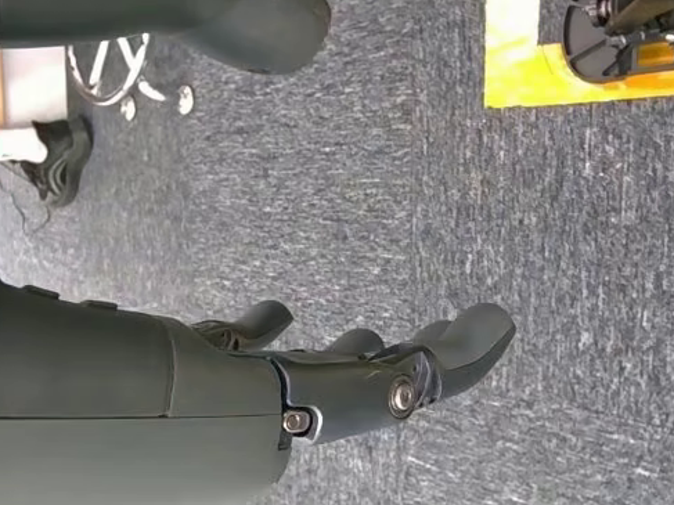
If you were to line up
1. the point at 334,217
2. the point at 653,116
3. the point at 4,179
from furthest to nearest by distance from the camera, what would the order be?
1. the point at 4,179
2. the point at 334,217
3. the point at 653,116

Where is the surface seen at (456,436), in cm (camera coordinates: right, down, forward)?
(15.2, 23.6, 75.3)

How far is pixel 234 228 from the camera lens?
103.3cm

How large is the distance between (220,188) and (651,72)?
27.92 inches

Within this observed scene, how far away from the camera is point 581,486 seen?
0.643m

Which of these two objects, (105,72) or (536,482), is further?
(105,72)

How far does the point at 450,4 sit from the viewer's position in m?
0.710

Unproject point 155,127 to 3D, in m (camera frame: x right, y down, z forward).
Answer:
(-0.357, -0.245, 1.185)

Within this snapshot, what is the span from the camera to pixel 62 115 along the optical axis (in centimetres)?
139.7

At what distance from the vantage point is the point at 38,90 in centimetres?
137.4

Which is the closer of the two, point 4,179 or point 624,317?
point 624,317

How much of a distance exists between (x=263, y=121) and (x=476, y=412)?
549mm

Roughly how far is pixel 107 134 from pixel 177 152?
0.290 meters

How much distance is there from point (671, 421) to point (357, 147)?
501mm

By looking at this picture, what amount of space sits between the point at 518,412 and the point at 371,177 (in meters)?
0.356

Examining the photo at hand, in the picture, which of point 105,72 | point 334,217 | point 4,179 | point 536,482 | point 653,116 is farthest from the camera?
point 4,179

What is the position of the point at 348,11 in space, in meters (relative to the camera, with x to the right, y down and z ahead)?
(0.015, -0.329, 0.822)

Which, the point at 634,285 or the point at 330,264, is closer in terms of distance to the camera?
the point at 634,285

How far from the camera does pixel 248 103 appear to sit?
982 mm

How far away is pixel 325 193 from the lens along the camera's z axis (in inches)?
34.45

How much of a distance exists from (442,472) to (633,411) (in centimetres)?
27.0

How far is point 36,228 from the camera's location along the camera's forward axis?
165.3cm

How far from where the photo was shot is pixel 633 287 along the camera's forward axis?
590 millimetres
